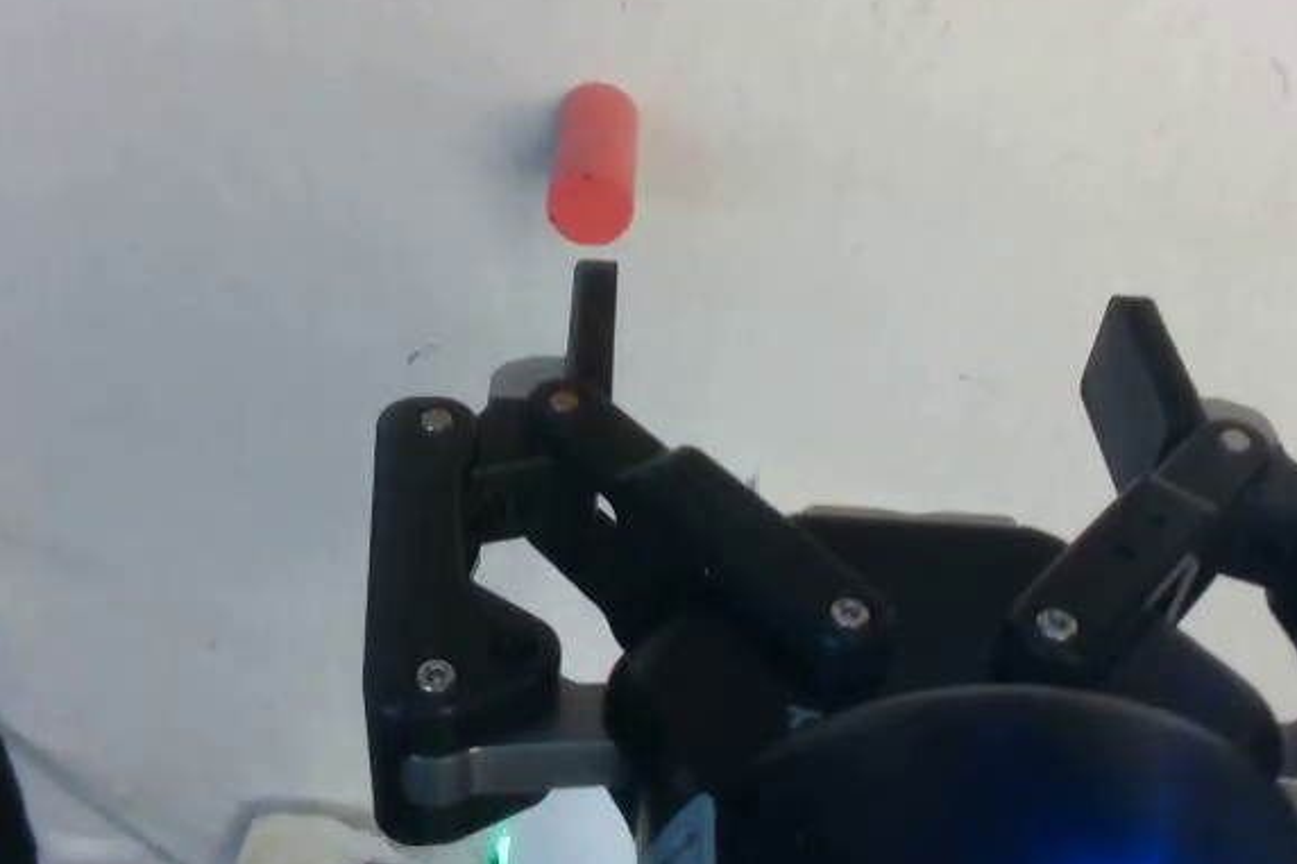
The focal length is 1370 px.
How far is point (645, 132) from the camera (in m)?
0.502
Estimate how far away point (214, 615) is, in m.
0.675
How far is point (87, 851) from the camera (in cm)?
80.6
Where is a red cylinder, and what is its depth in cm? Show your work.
Position in the image: (592, 180)
Endpoints: (554, 161), (633, 165)
Apparent size = sqrt((633 - 554)^2 + (165 - 161)^2) = 79 px
Physical size ≈ 2.6 cm
Distance = focal length * physical size / apparent size = 1370 * 2.6 / 79 = 45.1 cm
